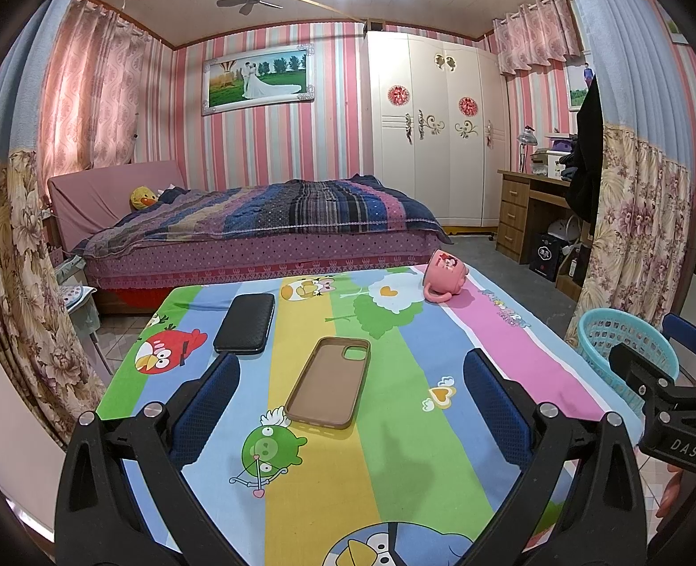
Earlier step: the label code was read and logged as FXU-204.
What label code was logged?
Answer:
The logged label code was FXU-204.
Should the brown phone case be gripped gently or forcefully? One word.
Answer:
Gently
Is the brown phone case at x=330, y=382 or the bed at x=261, y=229 the nearer one?
Answer:
The brown phone case.
For this photo, is the pink mug at x=445, y=276 or the black case at x=246, y=322 closer to the camera?
Answer:
The black case.
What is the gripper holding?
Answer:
The gripper isn't holding anything.
How far away does the surface at x=498, y=215 sit from the point where this was shot? Answer in cm. Roughly is fine.
Answer:
267 cm.
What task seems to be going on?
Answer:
The open gripper seems to be about to pick up or arrange items on the table, perhaps the phone case.
So how far away from us is the striped cartoon cloth at x=394, y=438 in this picture? Answer in cm. Roughly is fine.
Answer:
24 cm.
